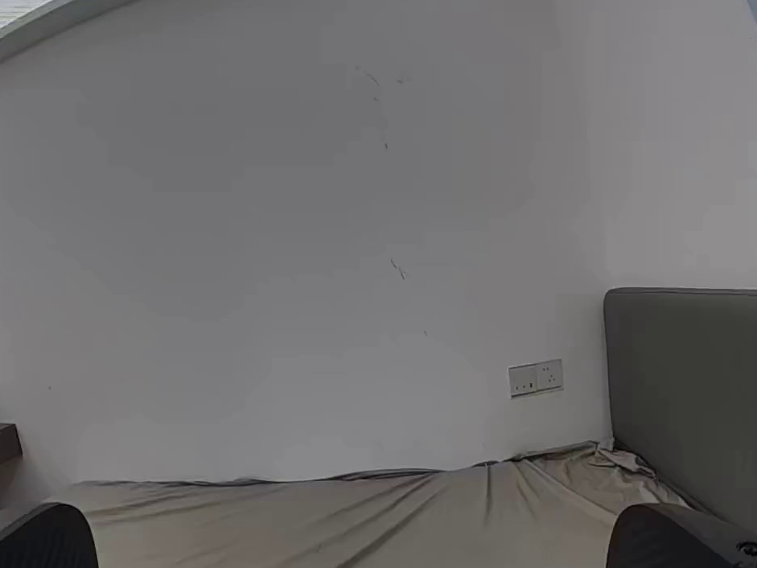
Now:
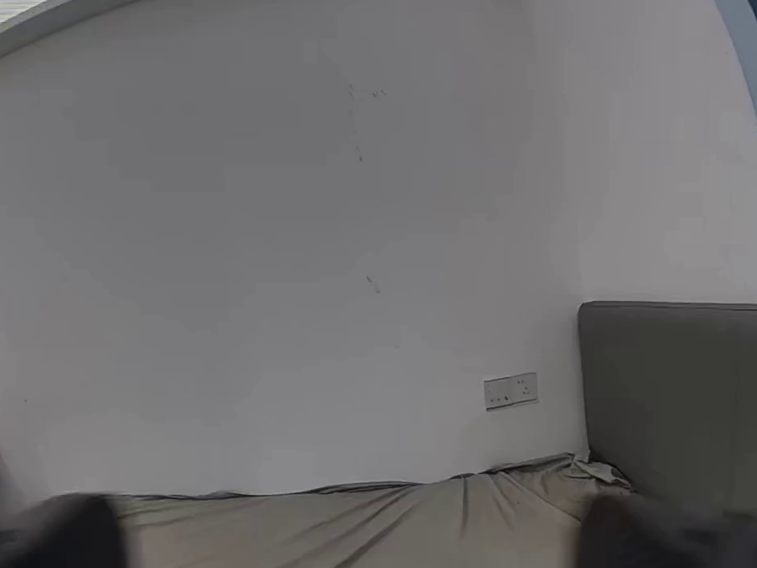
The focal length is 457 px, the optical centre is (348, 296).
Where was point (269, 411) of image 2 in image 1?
[292, 399]
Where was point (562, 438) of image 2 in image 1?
[587, 425]
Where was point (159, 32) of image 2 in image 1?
[178, 22]
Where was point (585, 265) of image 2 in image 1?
[609, 252]
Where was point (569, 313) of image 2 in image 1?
[595, 300]
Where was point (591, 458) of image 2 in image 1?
[615, 446]
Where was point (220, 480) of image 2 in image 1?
[242, 468]
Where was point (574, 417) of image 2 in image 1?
[599, 405]
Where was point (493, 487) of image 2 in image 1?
[517, 475]
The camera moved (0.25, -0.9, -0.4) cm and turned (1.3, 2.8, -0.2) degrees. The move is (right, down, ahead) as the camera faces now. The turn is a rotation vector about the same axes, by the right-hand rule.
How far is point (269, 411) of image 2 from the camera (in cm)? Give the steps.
Match in image 1: (292, 399)
Lens distortion: small
Corrected for the turn = (292, 399) rotated by (-1.3, -2.8, 0.2) degrees = (268, 411)
Shift in x = 268 − 269 = -1 px, too small to triangulate
Depth ≈ 141.2 cm
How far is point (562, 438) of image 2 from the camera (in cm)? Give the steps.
Match in image 1: (587, 425)
Lens distortion: too large to triangulate
Depth ≈ 137.4 cm
